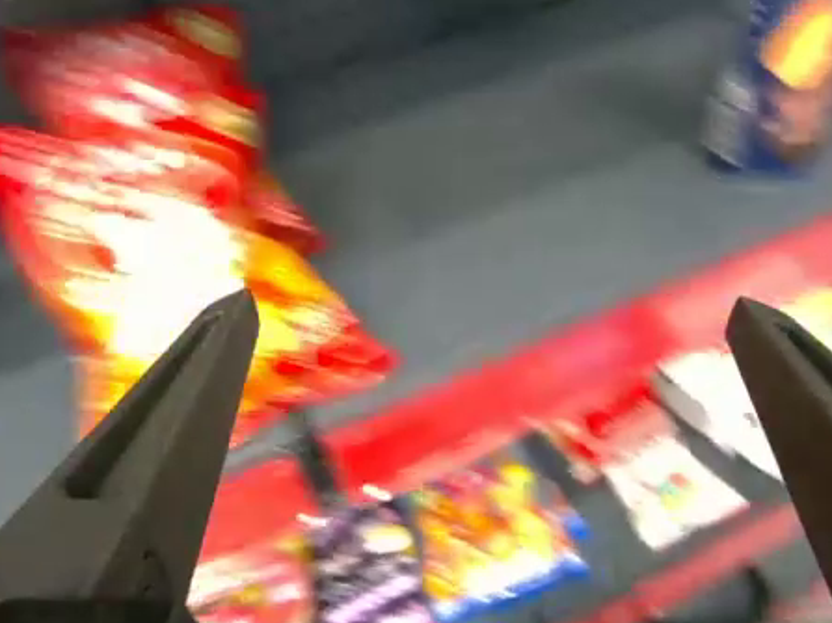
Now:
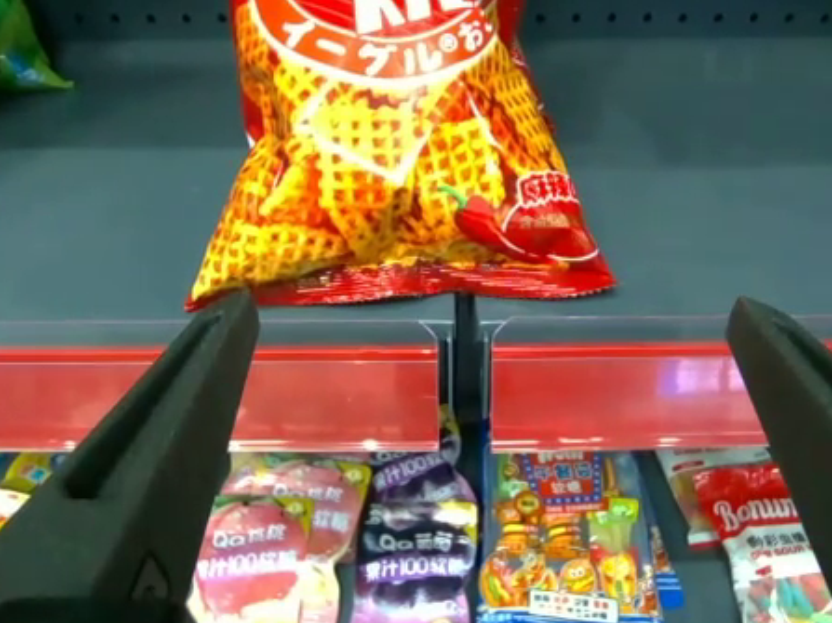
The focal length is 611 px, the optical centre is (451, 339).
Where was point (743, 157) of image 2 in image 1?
[471, 215]
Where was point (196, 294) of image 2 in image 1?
hidden
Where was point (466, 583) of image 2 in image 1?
[418, 592]
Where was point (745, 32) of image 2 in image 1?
[452, 94]
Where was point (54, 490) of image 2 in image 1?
on the gripper
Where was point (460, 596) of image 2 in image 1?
[419, 605]
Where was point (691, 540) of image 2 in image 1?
[579, 478]
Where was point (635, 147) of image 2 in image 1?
[393, 235]
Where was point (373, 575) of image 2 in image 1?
[339, 621]
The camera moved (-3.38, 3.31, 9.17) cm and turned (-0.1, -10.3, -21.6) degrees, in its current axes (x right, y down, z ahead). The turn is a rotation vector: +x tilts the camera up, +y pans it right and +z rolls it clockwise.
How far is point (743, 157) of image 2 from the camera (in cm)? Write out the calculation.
Match in image 1: (471, 215)
Lens distortion: small
Corrected for the turn = (471, 215) rotated by (0.1, 10.3, 21.6) degrees = (627, 248)
Parallax in x = 627 − 743 = -116 px
Pixels from centre = 627 − 451 = 176 px
Depth = (focal length × move right − pixels from centre × move ahead) ÷ parallax = (611 × (-3.38) − 176 × 9.17) ÷ (-116) = (-2065.18 − 1613.92) ÷ (-116) = -3679.1 ÷ (-116) = 31.7 cm
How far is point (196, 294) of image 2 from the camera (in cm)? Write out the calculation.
Match in image 1: hidden, so can't triangulate
Depth by eye ≈ 21.9 cm
